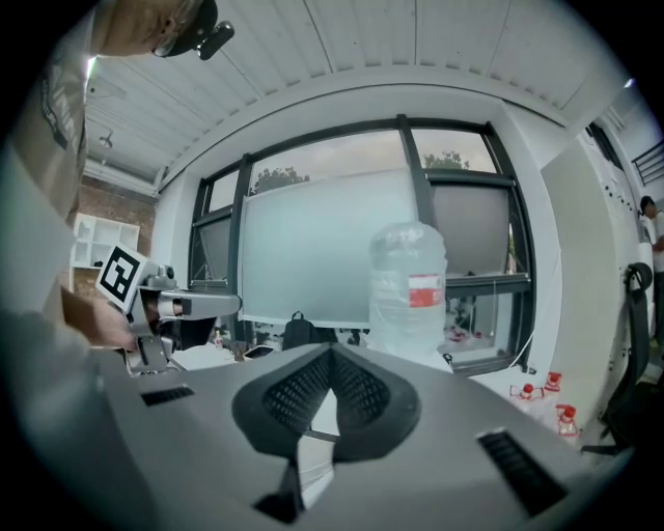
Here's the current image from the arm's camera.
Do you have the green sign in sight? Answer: no
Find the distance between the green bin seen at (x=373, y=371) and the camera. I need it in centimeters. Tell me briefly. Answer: I don't see any green bin in this image.
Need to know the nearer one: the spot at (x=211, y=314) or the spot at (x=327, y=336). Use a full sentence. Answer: Between the spot at (x=211, y=314) and the spot at (x=327, y=336), the one more in the foreground is the spot at (x=211, y=314).
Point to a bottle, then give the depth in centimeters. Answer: (x=408, y=286), 42.8 centimeters
